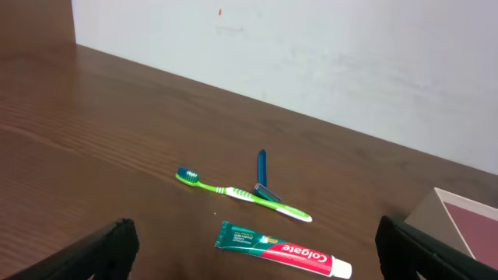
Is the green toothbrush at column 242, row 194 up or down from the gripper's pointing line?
down
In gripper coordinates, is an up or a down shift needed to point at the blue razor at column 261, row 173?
down
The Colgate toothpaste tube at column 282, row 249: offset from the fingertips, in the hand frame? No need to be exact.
right 1 inch / down 6 inches / forward 5 inches
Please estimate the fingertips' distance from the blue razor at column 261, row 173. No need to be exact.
approximately 11 inches
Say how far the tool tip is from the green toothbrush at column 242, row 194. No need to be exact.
approximately 9 inches
